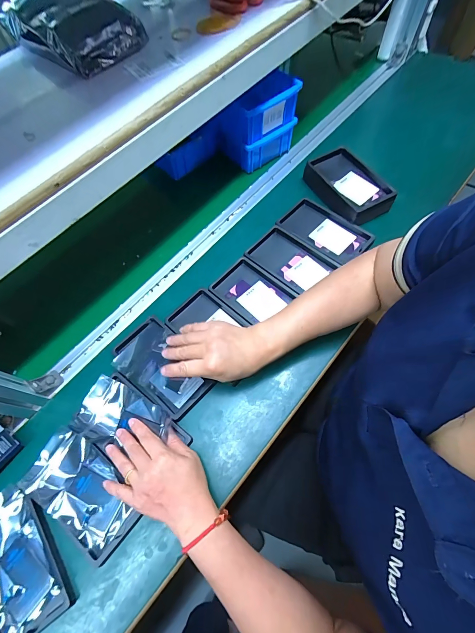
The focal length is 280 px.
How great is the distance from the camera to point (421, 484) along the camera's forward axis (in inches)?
7.05

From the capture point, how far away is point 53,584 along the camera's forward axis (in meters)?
0.31

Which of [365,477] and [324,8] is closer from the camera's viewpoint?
[365,477]

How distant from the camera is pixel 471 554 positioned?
0.471 ft

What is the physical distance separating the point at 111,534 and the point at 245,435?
0.21 meters

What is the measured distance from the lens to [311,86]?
0.78 m

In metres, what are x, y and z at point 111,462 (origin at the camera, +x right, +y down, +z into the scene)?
(-0.170, 0.199, 0.359)

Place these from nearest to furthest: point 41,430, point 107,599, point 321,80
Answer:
point 107,599, point 41,430, point 321,80

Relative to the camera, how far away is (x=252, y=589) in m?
0.27

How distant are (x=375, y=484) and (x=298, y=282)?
13.27 inches

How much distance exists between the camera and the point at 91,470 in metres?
0.37

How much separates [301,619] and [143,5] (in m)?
0.86

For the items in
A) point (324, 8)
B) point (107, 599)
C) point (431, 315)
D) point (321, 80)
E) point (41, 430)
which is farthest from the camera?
point (321, 80)

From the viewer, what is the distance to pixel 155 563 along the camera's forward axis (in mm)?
320

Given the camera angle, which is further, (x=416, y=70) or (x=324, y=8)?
(x=416, y=70)

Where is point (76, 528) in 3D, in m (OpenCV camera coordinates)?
(-0.208, 0.276, 0.335)

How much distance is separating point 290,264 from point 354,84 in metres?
0.58

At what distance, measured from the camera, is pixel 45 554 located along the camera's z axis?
1.050 ft

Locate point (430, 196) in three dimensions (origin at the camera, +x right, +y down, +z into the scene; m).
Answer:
(0.539, -0.330, 0.854)

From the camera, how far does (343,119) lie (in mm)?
723

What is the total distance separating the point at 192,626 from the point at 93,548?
0.56 metres

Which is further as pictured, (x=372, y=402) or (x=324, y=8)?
(x=324, y=8)

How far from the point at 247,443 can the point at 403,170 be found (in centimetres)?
81.3
